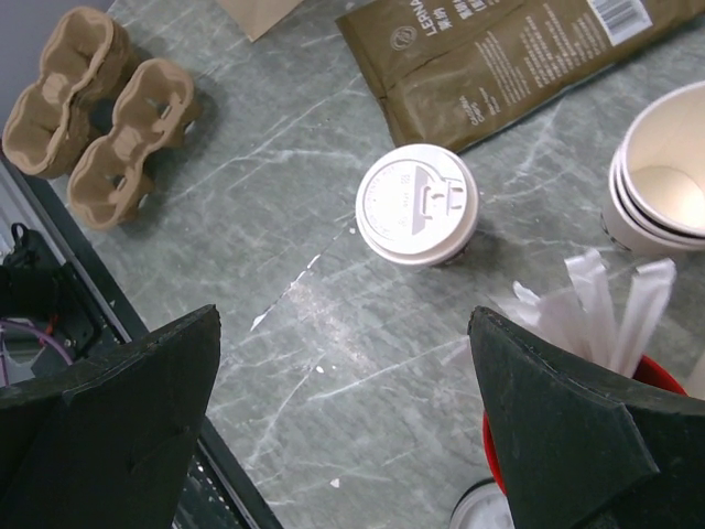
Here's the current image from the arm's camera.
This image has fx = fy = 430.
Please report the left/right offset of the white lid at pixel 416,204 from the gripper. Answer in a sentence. The side-to-side move that centers the gripper on the white lid at pixel 416,204 is 0.04 metres to the right.
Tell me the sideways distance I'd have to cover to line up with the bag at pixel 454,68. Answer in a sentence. I need to move sideways to line up with the bag at pixel 454,68, and the move is 0.09 metres to the right.
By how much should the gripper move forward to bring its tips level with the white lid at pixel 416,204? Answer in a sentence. Only counting the approach direction, the white lid at pixel 416,204 is forward of the fingertip plane by 0.14 metres.
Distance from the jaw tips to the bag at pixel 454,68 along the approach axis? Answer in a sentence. Only counting the approach direction, the bag at pixel 454,68 is forward of the fingertip plane by 0.31 metres.
